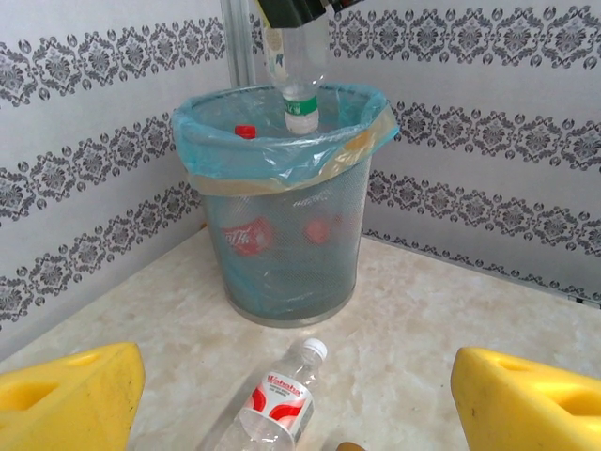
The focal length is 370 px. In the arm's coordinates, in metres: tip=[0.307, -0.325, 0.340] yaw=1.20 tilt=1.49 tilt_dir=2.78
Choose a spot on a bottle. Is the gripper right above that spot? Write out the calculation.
Bottle: pixel (272, 420)
Going straight down, the gripper lands: below the picture
Gap right in the picture ≈ -0.032 m
Gap up in the picture ≈ 0.145 m
Picture right, in the arm's axes = (cos(yaw), sin(yaw)) = (cos(1.20), sin(1.20)) = (0.362, 0.932)
Picture up, in the arm's axes = (-sin(yaw), cos(yaw)) = (-0.932, 0.362)
Move = gap right × picture right + gap up × picture up = -0.032 × (0.362, 0.932) + 0.145 × (-0.932, 0.362) = (-0.147, 0.023) m
Target = tip + move = (0.307, -0.325) + (-0.147, 0.023) = (0.160, -0.302) m
Distance to move = √((-0.147)² + 0.023²) = 0.149 m
Lined up (within 0.02 m)? 0.149 ≥ 0.02, so no
